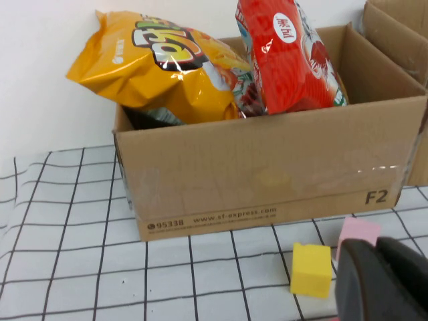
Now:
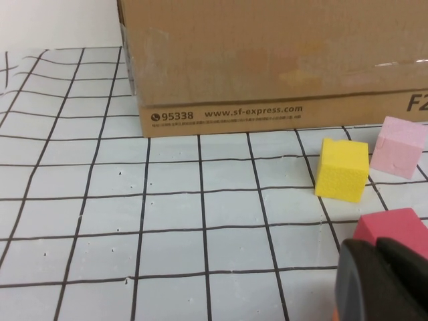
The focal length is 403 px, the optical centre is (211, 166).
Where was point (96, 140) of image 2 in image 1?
[101, 247]
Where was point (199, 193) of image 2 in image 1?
[192, 297]
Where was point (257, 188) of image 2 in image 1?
[241, 289]
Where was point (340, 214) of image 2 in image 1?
[311, 311]
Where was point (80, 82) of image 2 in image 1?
[83, 186]
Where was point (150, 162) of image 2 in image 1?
[149, 267]
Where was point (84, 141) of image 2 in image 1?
[90, 249]
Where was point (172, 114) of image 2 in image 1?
[165, 223]
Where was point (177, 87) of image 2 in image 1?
[168, 204]
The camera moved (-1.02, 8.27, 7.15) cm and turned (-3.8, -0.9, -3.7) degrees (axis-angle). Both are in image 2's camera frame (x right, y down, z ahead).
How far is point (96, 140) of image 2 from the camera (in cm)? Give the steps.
Match in image 1: (101, 247)
Lens distortion: small
Corrected for the turn = (101, 247) rotated by (3.8, 0.9, 3.7) degrees = (105, 212)
Parallax in y = 212 − 140 = 72 px
Pixels from centre = 212 − 166 = 46 px
Depth = (focal length × move down − pixels from centre × move ahead) / parallax = (403 × 8.27 − 46 × 7.15) / 72 = (3332.81 − 328.9) / 72 = 3003.91 / 72 = 41.7 cm
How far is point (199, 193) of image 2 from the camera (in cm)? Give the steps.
Match in image 1: (192, 297)
Lens distortion: small
Corrected for the turn = (192, 297) rotated by (3.8, 0.9, 3.7) degrees = (191, 267)
Parallax in y = 267 − 193 = 74 px
Pixels from centre = 267 − 166 = 101 px
Depth = (focal length × move down − pixels from centre × move ahead) / parallax = (403 × 8.27 − 101 × 7.15) / 74 = (3332.81 − 722.15) / 74 = 2610.66 / 74 = 35.3 cm
